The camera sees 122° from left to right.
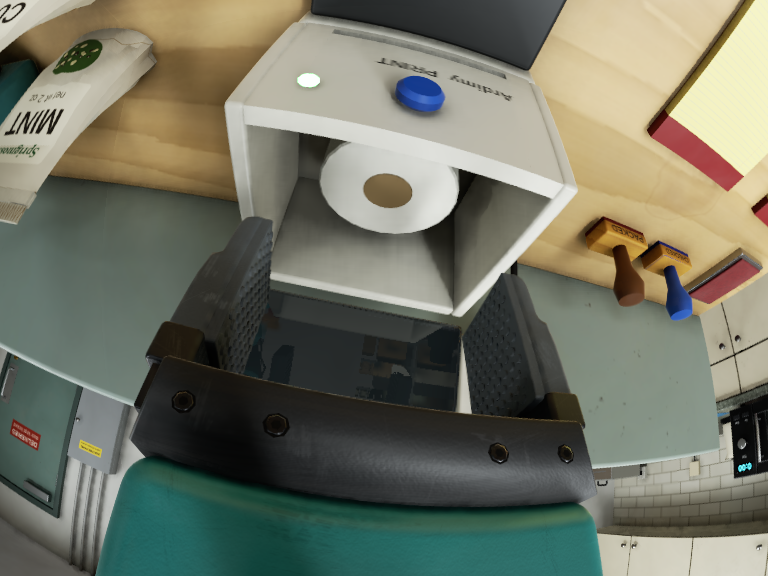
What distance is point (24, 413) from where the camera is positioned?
163.7 cm

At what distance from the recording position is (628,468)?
1651 mm

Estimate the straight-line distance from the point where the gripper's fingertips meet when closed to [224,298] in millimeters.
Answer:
61

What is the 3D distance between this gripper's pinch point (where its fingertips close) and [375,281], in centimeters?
7.9

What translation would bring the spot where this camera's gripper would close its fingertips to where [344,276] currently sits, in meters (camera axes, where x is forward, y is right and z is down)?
(0.076, -0.021, -0.006)

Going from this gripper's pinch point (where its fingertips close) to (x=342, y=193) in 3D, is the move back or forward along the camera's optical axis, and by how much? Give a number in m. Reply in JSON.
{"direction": "forward", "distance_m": 0.047}

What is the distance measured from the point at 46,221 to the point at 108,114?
0.146 m

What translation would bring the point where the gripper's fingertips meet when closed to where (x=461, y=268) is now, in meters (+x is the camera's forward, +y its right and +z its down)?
(0.084, 0.049, -0.011)

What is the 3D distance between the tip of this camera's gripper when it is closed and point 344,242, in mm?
94

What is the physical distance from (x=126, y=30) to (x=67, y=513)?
300.4 centimetres

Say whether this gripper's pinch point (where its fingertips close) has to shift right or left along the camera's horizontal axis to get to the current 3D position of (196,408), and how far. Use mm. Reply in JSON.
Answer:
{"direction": "left", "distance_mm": 32}

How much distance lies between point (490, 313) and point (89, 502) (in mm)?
2914

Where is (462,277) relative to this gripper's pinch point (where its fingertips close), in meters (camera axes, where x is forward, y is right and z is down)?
(0.079, 0.048, -0.005)

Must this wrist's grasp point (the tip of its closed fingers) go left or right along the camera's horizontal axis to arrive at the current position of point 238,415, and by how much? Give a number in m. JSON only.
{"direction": "left", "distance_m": 0.024}

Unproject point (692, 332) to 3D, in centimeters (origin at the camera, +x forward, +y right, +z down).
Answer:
(36.7, 42.7, 6.2)

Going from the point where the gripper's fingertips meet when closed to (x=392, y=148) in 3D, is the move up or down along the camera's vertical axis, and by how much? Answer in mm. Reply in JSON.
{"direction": "up", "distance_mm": 45}

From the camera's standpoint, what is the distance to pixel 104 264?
25.2 cm

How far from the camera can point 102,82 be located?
0.457 feet

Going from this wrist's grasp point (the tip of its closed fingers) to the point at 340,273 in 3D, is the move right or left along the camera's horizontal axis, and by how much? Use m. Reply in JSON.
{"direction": "left", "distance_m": 0.024}

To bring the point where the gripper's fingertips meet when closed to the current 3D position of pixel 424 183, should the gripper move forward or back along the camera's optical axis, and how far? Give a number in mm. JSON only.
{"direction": "forward", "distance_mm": 34}
